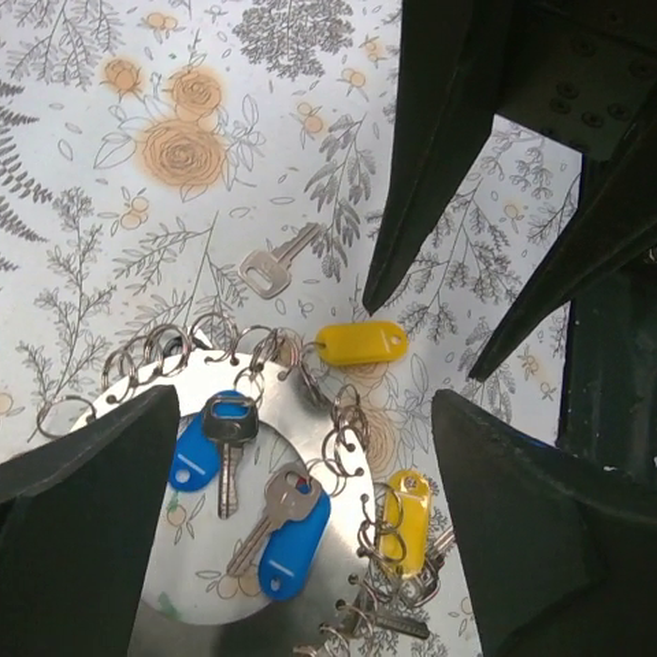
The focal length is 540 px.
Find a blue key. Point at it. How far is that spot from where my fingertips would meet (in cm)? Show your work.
Where the fingertips would meet: pixel (303, 398), depth ≈ 14.9 cm
Blue key: pixel (286, 560), depth ≈ 22.3 cm
Ahead = object depth - fingertip depth = 22.3 - 14.9 = 7.4 cm
Right of the fingertips ≈ -0.8 cm
Down from the fingertips ≈ 7.7 cm
Distance = √(ahead² + right² + down²) = √(7.4² + (-0.8)² + 7.7²) = 10.7 cm
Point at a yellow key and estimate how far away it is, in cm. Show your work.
Location: (363, 342)
Edges: (318, 347), (407, 339)
Size in the image = √((407 - 318)² + (347 - 339)²) = 89 px
Real size ≈ 4.7 cm
Distance from the camera = focal length · real size / size in the image = 540 · 4.7 / 89 = 28.5 cm
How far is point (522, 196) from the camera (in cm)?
33.0
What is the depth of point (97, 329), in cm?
24.3
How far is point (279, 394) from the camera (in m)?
0.25
